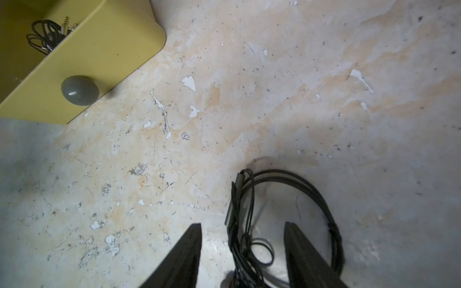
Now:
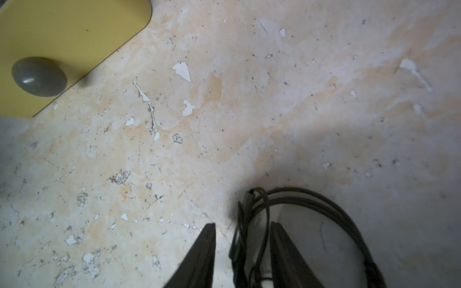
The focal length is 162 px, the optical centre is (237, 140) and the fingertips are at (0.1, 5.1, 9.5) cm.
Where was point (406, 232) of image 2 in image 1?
[359, 200]
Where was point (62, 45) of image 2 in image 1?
[98, 66]
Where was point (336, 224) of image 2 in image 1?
[307, 196]
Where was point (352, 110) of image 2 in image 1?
[317, 108]
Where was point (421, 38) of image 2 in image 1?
[364, 54]
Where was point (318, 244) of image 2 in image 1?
[294, 213]
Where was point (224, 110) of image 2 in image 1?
[221, 112]
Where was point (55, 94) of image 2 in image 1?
[89, 104]
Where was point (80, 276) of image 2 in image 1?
[102, 256]
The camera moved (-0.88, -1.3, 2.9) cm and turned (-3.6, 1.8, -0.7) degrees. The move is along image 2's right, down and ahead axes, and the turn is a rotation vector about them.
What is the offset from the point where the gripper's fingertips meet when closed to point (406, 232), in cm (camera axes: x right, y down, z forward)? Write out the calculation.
Same point in image 1: (359, 200)
Lens distortion: small
Without the rotation = (359, 200) rotated by (3.6, -1.8, 0.7) degrees = (348, 189)
Disparity in x = 348 - 406 = -58 px
Pixels from centre = 348 - 237 = 111 px
Depth = (focal length · move right - pixels from centre · move ahead) / disparity = (162 · (-0.88) - 111 · 2.9) / (-58) = (-142.56 - 321.9) / (-58) = -464.46 / (-58) = 8.0 cm
Right of the camera ≈ 8.4 cm
Down from the camera ≈ 4.3 cm
From the fingertips = (right, down, depth) - fingertips = (8.4, 4.3, 8.0) - (0.1, 5.1, 9.5) = (8.3, -0.8, -1.5) cm
Between the fingers? no
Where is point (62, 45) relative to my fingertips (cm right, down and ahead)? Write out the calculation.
Same point in image 1: (98, 66)
Lens distortion: small
Without the rotation = (98, 66) rotated by (3.6, -1.8, 0.7) degrees = (85, 49)
Disparity in x = 85 - 62 = 23 px
Pixels from centre = 85 - 237 = -152 px
Depth = (focal length · move right - pixels from centre · move ahead) / disparity = (162 · (-0.88) - (-152) · 2.9) / 23 = (-142.56 - (-440.8)) / 23 = 298.24 / 23 = 13.0 cm
Right of the camera ≈ -14.2 cm
Down from the camera ≈ -7.1 cm
From the fingertips = (right, down, depth) - fingertips = (-14.2, -7.1, 13.0) - (0.1, 5.1, 9.5) = (-14.3, -12.2, 3.5) cm
Between the fingers? no
